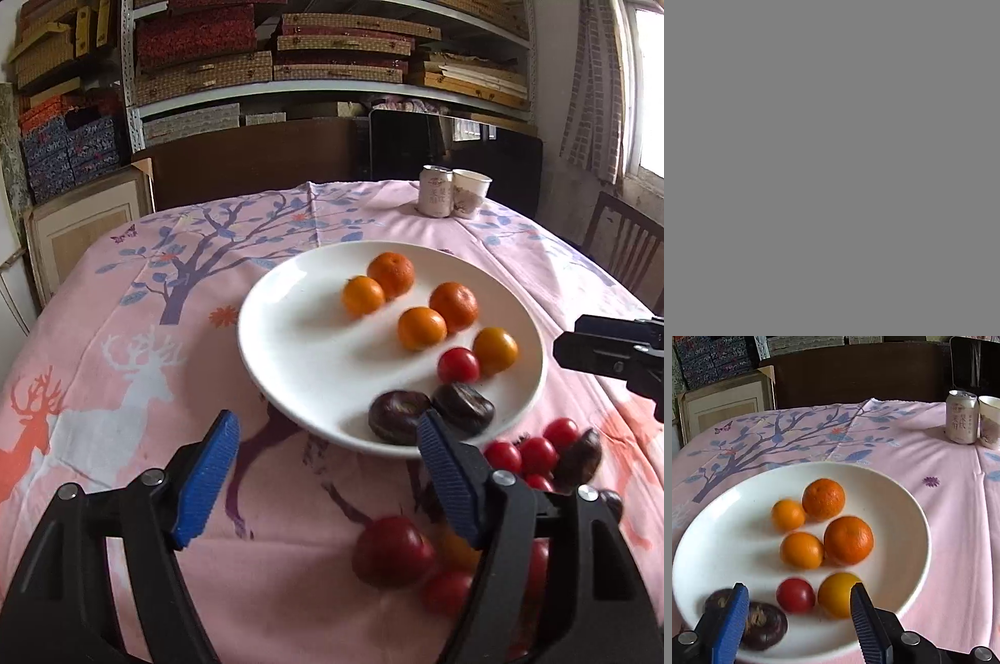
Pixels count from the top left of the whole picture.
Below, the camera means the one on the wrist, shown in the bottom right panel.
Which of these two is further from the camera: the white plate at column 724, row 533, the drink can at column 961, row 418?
The drink can
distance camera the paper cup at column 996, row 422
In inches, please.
14.7 in
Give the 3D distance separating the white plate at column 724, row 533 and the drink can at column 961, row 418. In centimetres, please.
42.3 cm
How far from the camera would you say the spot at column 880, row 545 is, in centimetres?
25.3 cm
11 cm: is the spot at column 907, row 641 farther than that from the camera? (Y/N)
N
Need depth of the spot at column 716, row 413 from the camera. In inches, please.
50.3 in
